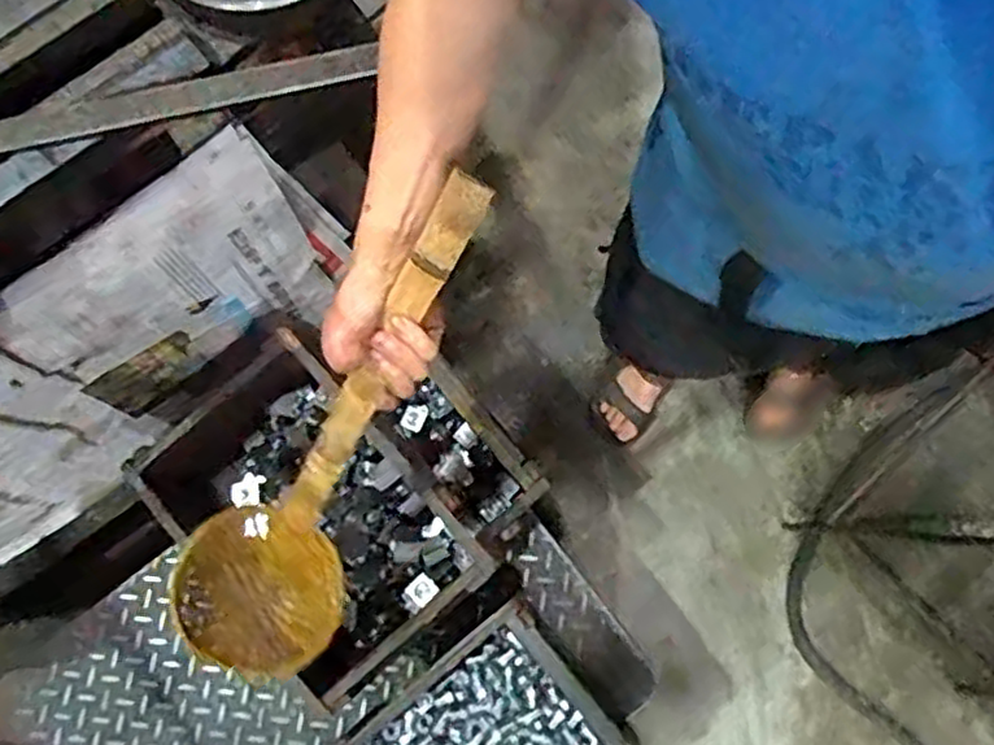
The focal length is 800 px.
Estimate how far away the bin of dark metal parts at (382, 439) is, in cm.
90.2
